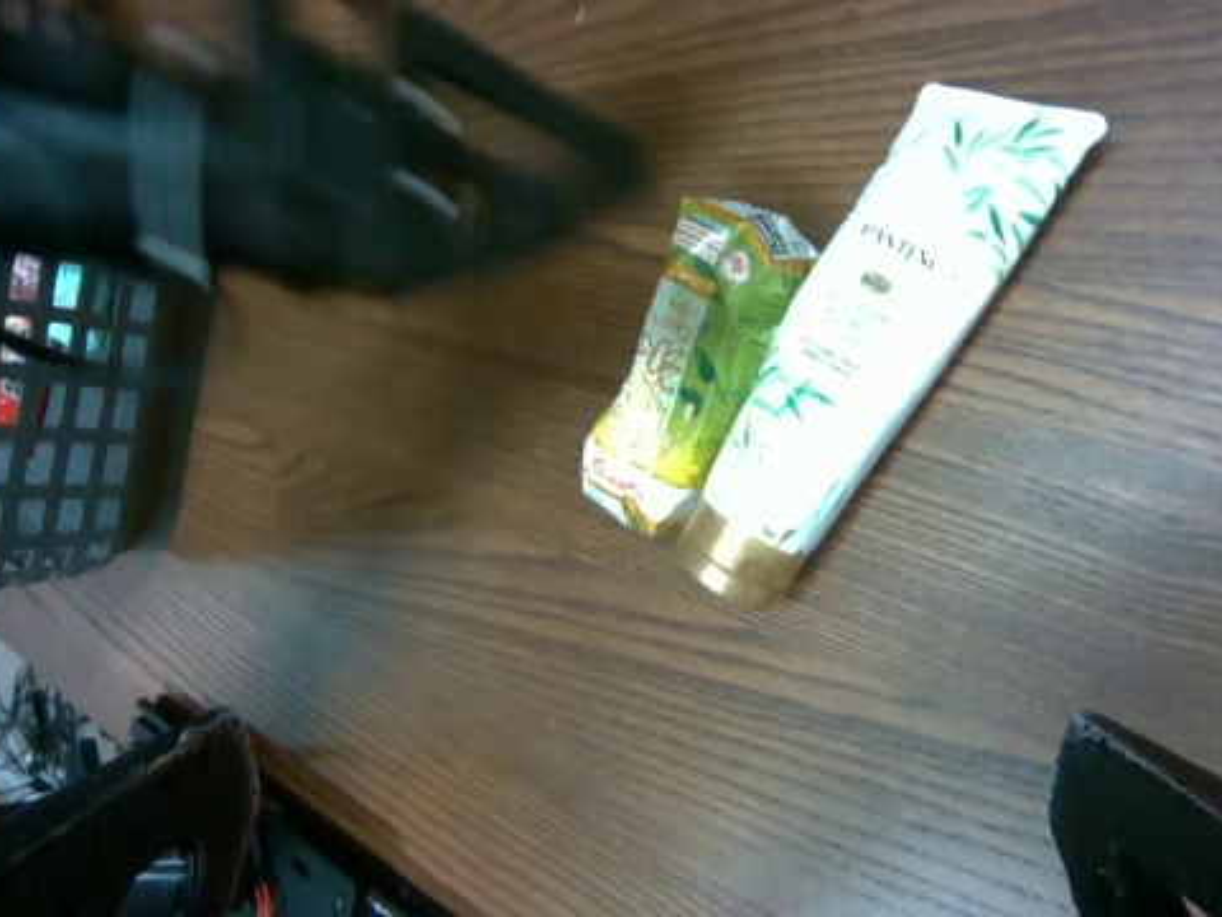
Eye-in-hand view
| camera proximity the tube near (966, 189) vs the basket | the tube |
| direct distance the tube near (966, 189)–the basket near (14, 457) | 54 cm |
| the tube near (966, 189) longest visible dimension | 21 cm |
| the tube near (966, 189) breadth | 6 cm |
